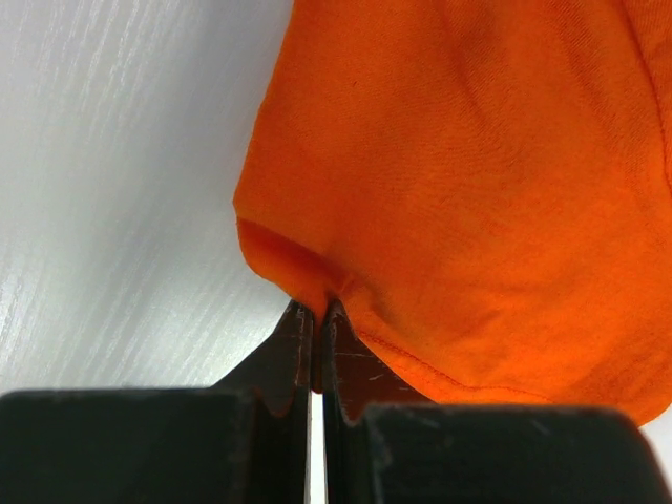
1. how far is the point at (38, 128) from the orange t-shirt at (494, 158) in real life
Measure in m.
~0.123 meters
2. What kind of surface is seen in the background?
A pale, wood-grained surface
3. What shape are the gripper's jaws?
Tapered, narrowing towards the tips
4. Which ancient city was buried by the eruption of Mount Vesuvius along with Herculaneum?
Pompeii
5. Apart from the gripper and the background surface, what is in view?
A piece of orange fabric
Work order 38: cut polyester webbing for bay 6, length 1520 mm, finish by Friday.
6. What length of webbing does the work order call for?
The work order calls for 1520 mm of webbing.
